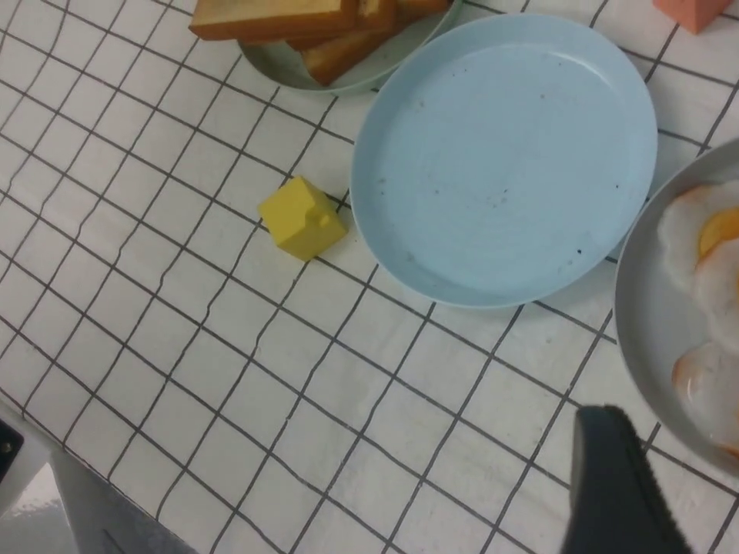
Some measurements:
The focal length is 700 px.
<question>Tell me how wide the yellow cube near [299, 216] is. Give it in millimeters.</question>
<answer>43</answer>
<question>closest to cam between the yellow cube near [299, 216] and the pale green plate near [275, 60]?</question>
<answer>yellow cube</answer>
